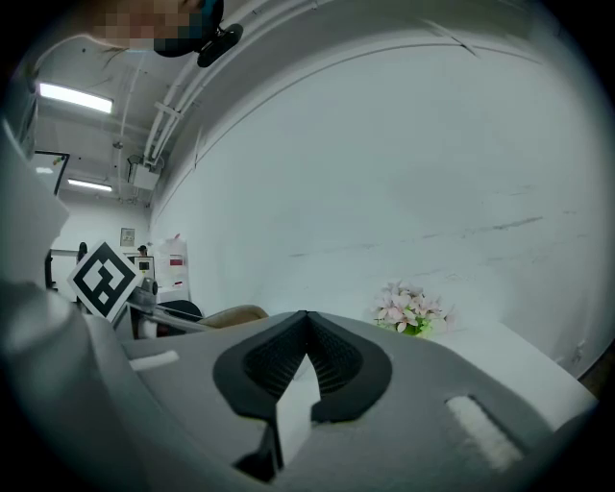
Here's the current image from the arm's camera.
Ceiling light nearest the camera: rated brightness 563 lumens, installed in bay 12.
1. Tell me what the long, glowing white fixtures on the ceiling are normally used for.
They are used to light up the room.
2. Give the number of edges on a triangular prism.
Nine edges
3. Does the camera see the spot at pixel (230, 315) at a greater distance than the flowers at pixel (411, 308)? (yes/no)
no
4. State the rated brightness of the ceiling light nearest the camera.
563 lumens
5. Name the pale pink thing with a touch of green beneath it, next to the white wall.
It is a bunch of pink flowers.
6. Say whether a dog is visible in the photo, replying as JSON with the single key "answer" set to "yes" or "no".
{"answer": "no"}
